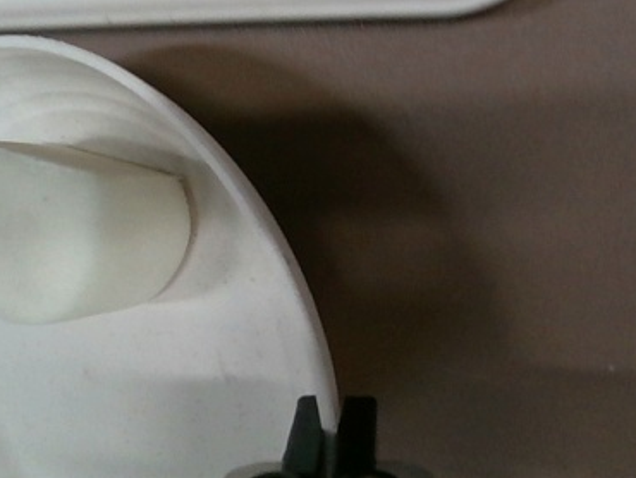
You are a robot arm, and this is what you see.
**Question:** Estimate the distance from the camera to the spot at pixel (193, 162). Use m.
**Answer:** 0.186 m

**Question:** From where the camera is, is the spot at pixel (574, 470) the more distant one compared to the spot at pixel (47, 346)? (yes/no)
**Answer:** No

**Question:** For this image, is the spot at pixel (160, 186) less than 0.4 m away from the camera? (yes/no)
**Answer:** Yes

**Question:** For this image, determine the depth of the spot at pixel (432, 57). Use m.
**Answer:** 0.160 m

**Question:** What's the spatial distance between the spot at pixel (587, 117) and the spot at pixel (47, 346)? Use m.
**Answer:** 0.185 m

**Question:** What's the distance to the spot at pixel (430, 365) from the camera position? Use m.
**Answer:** 0.182 m

